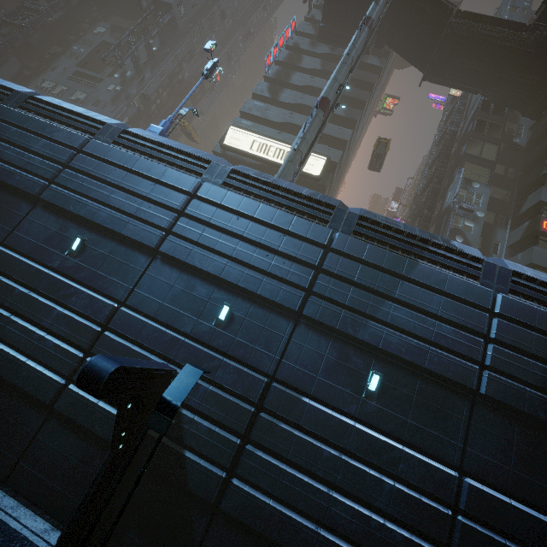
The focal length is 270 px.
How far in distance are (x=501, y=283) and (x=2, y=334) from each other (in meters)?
17.9

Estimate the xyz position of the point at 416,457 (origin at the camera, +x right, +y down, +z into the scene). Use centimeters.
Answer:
(414, 532, 791)

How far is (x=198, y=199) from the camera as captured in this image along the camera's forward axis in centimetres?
1152

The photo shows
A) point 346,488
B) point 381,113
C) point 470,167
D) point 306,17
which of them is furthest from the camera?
point 381,113

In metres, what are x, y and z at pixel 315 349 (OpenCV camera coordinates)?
(1.43, 2.56, 9.25)

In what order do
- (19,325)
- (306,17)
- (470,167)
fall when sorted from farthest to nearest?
1. (306,17)
2. (470,167)
3. (19,325)

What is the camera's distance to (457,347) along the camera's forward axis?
8961 mm

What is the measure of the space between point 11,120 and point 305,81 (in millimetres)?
27653

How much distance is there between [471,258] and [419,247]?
1927mm

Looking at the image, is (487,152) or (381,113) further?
(381,113)

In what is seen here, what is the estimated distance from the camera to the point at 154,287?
1016 centimetres

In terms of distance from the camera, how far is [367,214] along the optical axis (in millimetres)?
11664

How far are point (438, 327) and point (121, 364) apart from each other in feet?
30.9

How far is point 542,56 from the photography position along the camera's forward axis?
22.9 m

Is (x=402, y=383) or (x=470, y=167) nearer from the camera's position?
(x=402, y=383)

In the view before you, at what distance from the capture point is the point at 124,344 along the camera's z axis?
9.24 meters

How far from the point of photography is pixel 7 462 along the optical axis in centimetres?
827

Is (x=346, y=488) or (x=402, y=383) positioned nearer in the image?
(x=346, y=488)

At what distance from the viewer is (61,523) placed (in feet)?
25.5

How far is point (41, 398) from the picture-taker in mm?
8688

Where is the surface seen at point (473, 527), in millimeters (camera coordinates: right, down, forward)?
(5359, 6798, 7312)

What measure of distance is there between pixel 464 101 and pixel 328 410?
123 ft

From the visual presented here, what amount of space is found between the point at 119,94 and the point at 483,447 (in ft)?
151
